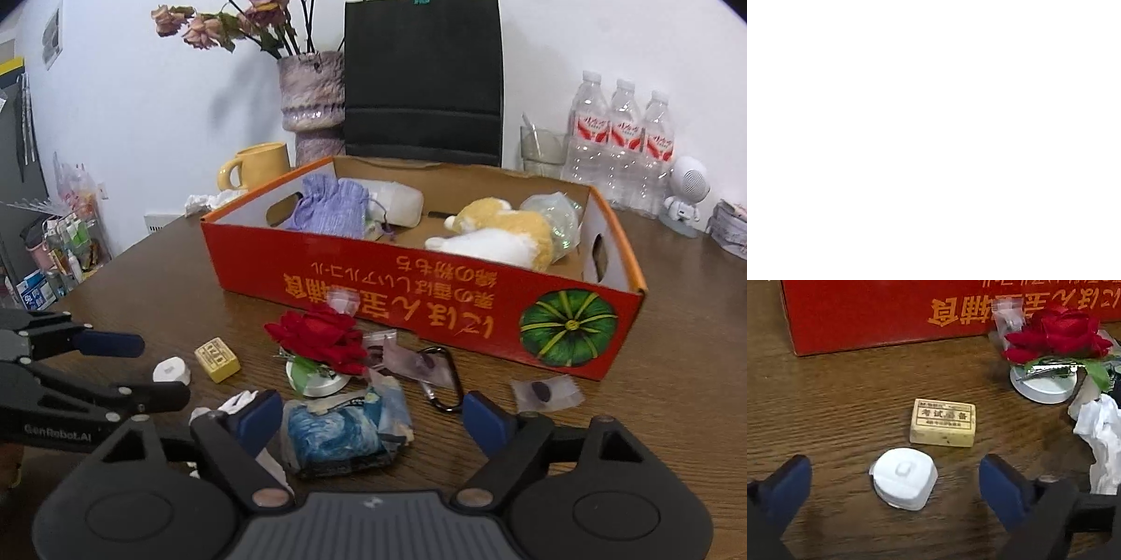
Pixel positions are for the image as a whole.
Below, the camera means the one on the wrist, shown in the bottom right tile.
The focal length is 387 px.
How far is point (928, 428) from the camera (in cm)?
18.4
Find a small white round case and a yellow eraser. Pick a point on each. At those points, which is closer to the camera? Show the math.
Small white round case: at (903, 477), depth ≈ 16.3 cm
Yellow eraser: at (943, 420), depth ≈ 18.7 cm
Comparison: 16.3 < 18.7
Answer: small white round case
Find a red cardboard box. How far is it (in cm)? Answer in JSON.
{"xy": [948, 295], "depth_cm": 23.4}
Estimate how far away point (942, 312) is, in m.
0.242
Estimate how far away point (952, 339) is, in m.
0.259
